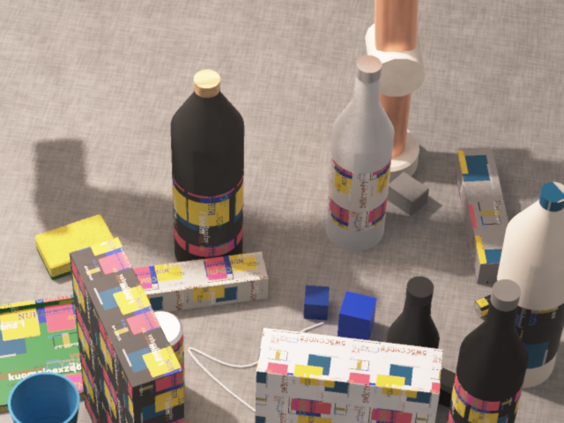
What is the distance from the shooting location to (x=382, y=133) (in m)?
2.14

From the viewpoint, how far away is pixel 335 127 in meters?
2.15

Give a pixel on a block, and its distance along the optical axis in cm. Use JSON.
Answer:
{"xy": [356, 316], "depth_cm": 214.9}

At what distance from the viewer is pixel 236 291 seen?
220.1 cm

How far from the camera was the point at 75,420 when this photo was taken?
201.3cm

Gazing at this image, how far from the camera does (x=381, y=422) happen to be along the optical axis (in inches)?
72.25

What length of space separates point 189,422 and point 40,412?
17.6cm

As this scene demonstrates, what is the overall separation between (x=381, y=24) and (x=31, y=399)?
619 millimetres

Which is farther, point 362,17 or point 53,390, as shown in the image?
point 362,17

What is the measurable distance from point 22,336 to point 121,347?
394 mm

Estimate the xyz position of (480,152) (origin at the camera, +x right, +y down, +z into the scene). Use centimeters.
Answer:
(26.3, -7.8, 234.1)

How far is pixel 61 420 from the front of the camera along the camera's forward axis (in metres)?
2.08

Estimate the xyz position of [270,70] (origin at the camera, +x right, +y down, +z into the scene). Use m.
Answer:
(-0.016, -0.198, 2.489)

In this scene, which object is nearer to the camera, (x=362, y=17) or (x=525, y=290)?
(x=525, y=290)

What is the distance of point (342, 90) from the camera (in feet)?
8.10

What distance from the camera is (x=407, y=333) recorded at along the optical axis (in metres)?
1.99

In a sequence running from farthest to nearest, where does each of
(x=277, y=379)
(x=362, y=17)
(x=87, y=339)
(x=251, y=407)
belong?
1. (x=362, y=17)
2. (x=251, y=407)
3. (x=87, y=339)
4. (x=277, y=379)

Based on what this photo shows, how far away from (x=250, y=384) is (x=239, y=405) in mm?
34
